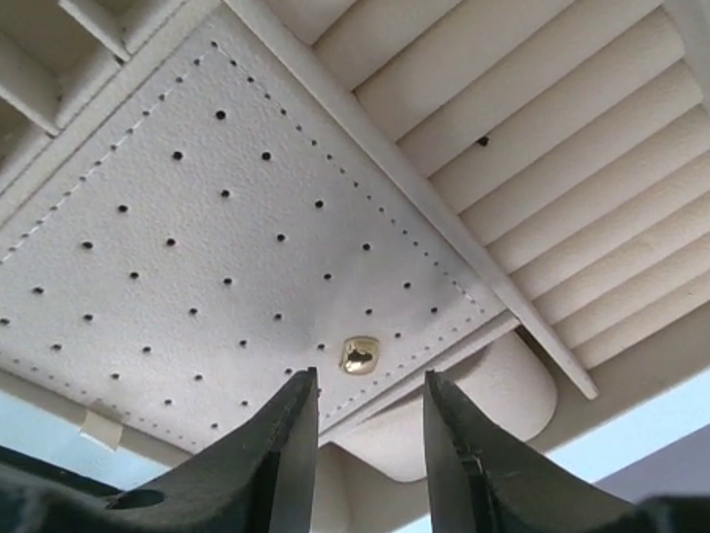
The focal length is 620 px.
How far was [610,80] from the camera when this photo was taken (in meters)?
0.13

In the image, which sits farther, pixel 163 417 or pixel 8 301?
pixel 163 417

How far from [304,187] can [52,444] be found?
23.1 cm

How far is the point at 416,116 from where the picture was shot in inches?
5.11

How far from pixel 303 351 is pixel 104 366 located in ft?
0.16

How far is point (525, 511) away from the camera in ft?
0.20

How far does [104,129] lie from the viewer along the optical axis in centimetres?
11.4

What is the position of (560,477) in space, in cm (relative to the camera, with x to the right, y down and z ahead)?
(2.7, 2.8, 7.8)

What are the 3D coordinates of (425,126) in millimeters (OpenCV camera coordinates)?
(15, -30, 132)

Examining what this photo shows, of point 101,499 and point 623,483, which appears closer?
point 101,499

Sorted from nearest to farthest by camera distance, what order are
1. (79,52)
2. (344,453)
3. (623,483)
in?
1. (79,52)
2. (344,453)
3. (623,483)

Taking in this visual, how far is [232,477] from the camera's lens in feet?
0.26

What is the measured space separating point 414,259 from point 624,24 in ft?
0.21

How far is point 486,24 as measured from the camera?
119mm

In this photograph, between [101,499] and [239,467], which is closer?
[239,467]

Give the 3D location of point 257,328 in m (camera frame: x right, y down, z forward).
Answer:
(-0.024, 0.015, 0.152)

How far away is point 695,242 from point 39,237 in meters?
0.16

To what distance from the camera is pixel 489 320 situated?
163 mm

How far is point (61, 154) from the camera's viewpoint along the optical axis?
11.6 cm

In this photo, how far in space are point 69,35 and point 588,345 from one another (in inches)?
6.12

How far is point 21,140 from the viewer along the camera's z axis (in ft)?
0.39

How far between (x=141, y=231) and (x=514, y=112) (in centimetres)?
8.3

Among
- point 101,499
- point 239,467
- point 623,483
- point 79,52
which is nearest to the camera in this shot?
point 239,467
